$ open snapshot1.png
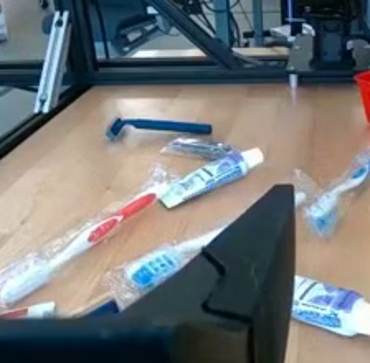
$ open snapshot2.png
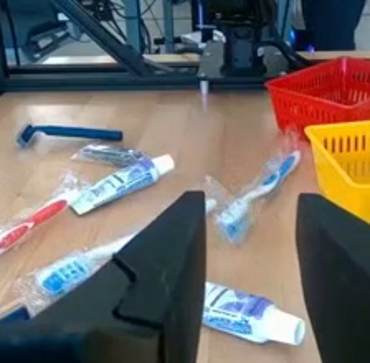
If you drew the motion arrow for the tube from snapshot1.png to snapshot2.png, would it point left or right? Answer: Left
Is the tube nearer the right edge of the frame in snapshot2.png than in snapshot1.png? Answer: No
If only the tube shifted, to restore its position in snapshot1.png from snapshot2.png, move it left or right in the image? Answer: Right
